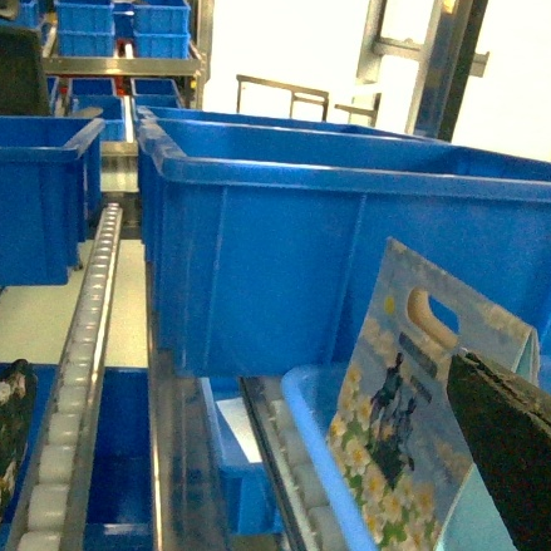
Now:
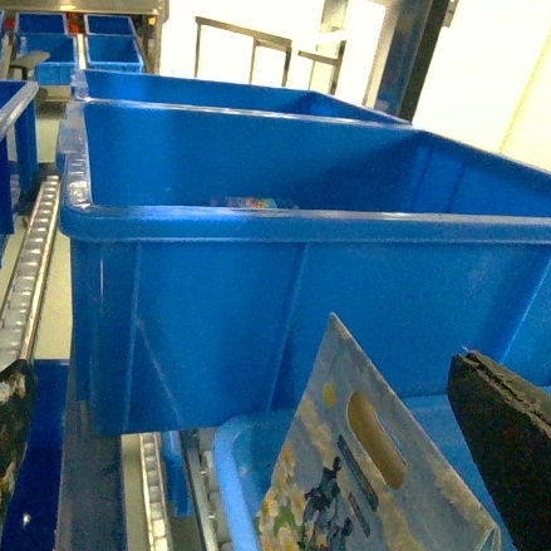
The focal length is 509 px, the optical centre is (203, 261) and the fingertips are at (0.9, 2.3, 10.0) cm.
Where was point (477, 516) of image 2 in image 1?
[518, 328]
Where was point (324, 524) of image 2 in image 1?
[389, 416]
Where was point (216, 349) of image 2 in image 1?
[285, 297]
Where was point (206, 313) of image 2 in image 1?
[277, 259]
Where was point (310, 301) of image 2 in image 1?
[367, 254]
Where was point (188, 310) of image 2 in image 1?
[262, 256]
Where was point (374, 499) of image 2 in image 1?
[433, 368]
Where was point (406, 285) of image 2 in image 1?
[453, 241]
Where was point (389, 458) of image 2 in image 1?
[444, 331]
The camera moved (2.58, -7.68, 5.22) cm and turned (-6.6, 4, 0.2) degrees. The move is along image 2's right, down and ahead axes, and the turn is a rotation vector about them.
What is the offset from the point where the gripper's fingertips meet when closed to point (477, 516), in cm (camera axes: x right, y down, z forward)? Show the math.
Match in image 1: (518, 328)
Lens distortion: small
Without the rotation = (518, 328) rotated by (6.6, -4, -0.2) degrees = (469, 267)
Disparity in y = 267 - 516 = -249 px
Pixels from centre = 267 - 261 = 6 px
Depth = (focal length * move down - pixels from centre * move ahead) / disparity = (509 * (-7.68) - 6 * 5.22) / (-249) = (-3909.12 - 31.32) / (-249) = -3940.44 / (-249) = 15.8 cm
Right of the camera ≈ 8.6 cm
Down from the camera ≈ 8.1 cm
Offset = (right, down, depth) - fingertips = (8.6, 8.1, 15.8) - (0.9, 2.3, 10.0) = (7.7, 5.8, 5.8) cm
Between the fingers? no
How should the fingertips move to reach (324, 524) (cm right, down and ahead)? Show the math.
Match in image 1: (389, 416)
Lens distortion: small
Without the rotation = (389, 416) rotated by (6.6, -4, -0.2) degrees = (346, 351)
Disparity in y = 351 - 524 = -173 px
Pixels from centre = 351 - 261 = 90 px
Depth = (focal length * move down - pixels from centre * move ahead) / disparity = (509 * (-7.68) - 90 * 5.22) / (-173) = (-3909.12 - 469.8) / (-173) = -4378.92 / (-173) = 25.3 cm
Right of the camera = (x - centre x) * depth / focal length = (324 - 203) * 25.3 / 509 = 6.0 cm
Down from the camera = (y - centre y) * depth / focal length = (524 - 261) * 25.3 / 509 = 13.1 cm
Offset = (right, down, depth) - fingertips = (6.0, 13.1, 25.3) - (0.9, 2.3, 10.0) = (5.1, 10.8, 15.3) cm
Between the fingers? no
